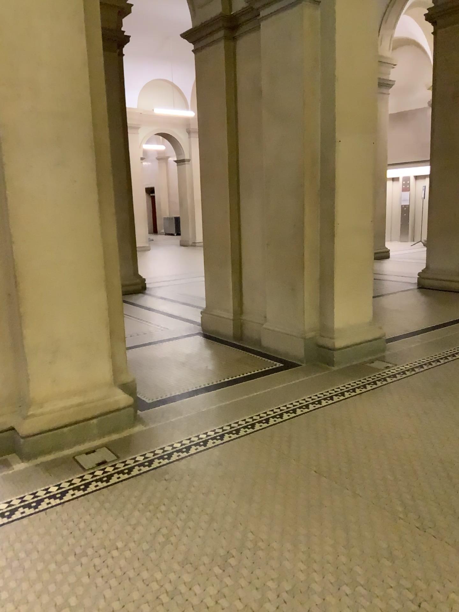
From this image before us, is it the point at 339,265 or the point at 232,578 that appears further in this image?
the point at 339,265

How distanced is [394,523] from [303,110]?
336 centimetres

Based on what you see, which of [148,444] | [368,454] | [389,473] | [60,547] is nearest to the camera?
[60,547]

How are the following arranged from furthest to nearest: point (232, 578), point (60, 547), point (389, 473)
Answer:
point (389, 473) → point (60, 547) → point (232, 578)

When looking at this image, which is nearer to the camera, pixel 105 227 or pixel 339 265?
pixel 105 227

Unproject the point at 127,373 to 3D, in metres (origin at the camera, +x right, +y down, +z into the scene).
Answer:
(-0.73, 0.53, 3.62)

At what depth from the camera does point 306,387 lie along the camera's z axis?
3.95m

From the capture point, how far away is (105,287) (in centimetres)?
324

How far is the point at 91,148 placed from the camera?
3053 millimetres

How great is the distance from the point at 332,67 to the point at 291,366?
256 cm

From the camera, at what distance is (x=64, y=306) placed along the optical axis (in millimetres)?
3100

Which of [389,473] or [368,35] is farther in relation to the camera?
[368,35]

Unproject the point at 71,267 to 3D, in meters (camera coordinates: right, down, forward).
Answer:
(-0.96, -0.19, 3.10)

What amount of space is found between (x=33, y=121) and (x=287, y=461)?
2363 mm

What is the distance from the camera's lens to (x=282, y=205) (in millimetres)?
4645

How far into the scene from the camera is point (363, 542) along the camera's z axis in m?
2.13

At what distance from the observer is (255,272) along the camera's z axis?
500 centimetres

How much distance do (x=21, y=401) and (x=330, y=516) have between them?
6.34 ft

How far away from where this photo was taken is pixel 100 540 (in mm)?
2205

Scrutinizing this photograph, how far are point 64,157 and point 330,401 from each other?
2411mm

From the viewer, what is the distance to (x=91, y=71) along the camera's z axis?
302 cm

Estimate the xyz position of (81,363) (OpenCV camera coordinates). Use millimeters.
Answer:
(-931, 405, 3215)

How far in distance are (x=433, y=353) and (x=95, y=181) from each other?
10.8 feet
